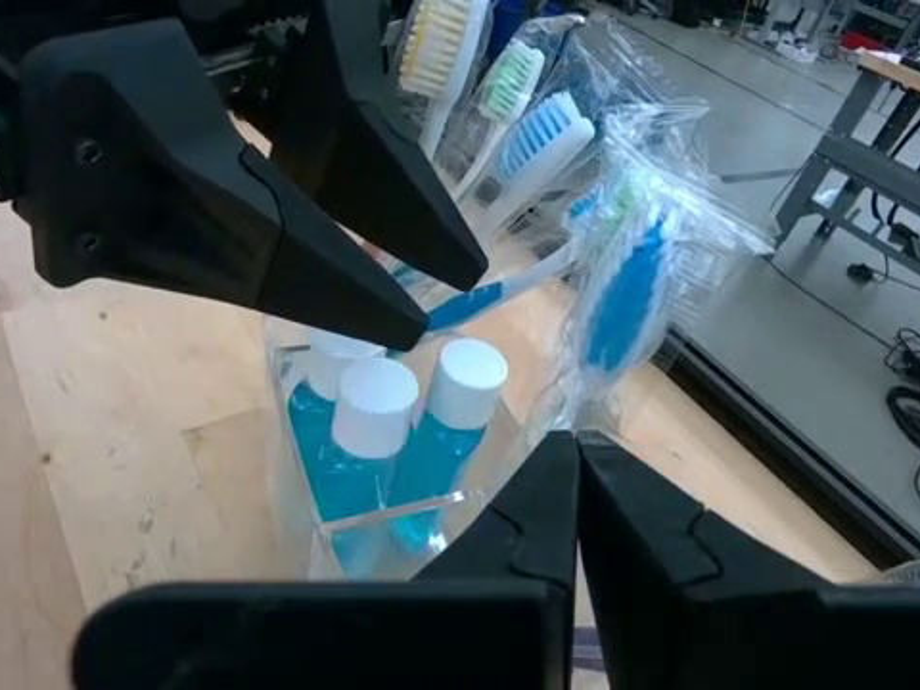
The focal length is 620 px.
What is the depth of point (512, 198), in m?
0.16
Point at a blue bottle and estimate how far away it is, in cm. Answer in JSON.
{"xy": [474, 370], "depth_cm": 18.0}
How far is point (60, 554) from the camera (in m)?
0.21
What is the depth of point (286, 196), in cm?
12.5
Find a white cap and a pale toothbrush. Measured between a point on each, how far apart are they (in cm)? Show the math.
White cap: at (380, 391), depth ≈ 16.7 cm
Pale toothbrush: at (447, 69), depth ≈ 15.2 cm
Offset in the image plane ≈ 8.3 cm
Depth offset = 16.7 - 15.2 = 1.5 cm
Straight-line distance = √(offset in the image plane² + depth offset²) = √(8.3² + 1.5²) = 8.4 cm
